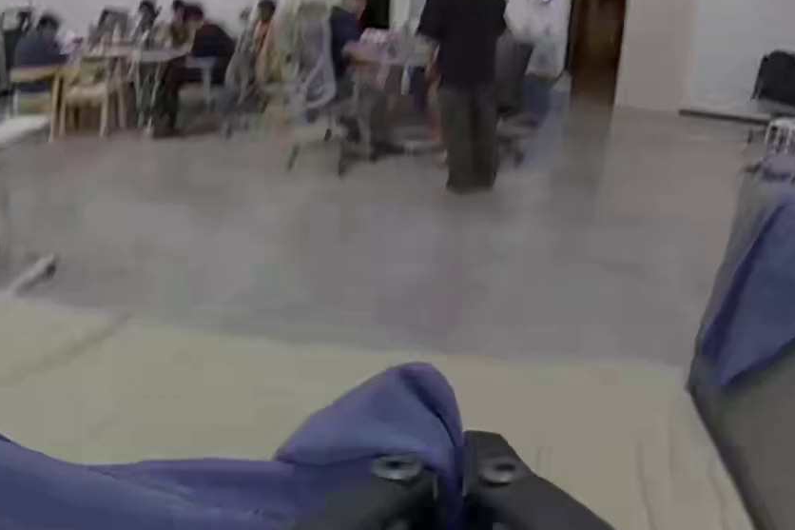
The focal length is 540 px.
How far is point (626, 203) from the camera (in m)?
3.68
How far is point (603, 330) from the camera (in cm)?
220.9
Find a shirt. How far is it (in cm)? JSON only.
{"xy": [462, 17], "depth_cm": 321.2}
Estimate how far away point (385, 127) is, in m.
4.27
